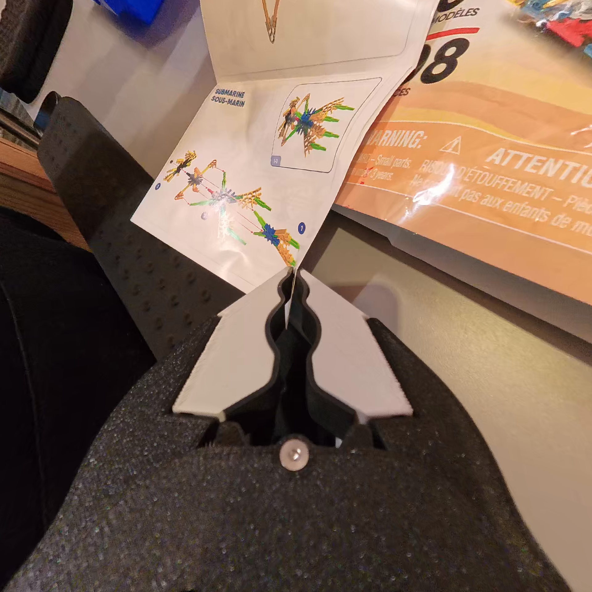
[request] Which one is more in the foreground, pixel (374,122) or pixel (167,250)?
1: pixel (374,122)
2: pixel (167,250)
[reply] 1
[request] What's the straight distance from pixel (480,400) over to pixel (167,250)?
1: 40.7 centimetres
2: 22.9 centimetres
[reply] 2
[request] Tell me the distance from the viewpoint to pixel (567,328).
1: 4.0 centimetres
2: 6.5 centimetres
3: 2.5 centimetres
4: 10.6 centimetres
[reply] 4
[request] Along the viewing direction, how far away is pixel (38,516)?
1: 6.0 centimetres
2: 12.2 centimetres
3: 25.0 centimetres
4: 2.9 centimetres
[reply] 2
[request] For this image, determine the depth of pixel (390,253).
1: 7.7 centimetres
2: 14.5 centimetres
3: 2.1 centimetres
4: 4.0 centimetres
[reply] 2
